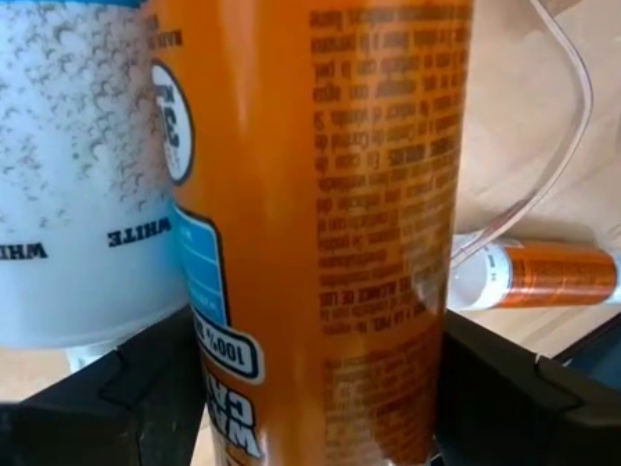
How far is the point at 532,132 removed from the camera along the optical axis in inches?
11.98

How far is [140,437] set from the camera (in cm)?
5.8

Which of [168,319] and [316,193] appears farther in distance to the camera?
[168,319]

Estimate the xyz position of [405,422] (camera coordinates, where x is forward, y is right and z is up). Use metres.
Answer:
(0.079, 0.016, -0.032)

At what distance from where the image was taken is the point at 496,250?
295 millimetres

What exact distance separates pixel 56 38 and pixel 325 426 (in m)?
0.07

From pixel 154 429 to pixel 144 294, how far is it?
27 millimetres

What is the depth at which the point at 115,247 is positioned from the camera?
3.01 inches

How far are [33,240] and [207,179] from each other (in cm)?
3.3

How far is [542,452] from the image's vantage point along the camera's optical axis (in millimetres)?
59

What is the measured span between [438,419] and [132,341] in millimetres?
57

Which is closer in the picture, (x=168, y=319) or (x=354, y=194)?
(x=354, y=194)

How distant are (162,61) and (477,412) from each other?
7.1cm

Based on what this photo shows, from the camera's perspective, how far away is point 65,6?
64 mm

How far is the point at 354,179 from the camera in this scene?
6.1 centimetres

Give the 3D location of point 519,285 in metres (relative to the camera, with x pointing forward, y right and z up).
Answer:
(0.305, 0.134, -0.034)

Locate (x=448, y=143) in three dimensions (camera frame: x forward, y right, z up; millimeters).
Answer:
(69, 20, 13)

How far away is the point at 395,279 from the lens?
0.225 ft

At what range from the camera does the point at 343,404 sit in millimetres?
73

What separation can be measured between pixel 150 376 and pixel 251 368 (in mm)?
16
